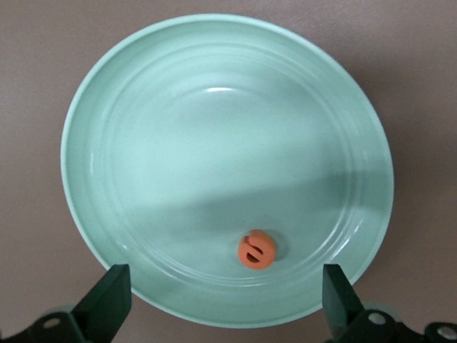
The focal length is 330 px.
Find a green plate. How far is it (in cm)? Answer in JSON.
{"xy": [215, 127], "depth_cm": 20.1}
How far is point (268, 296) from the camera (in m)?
0.219
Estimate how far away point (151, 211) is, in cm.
22.1
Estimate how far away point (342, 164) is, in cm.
19.4
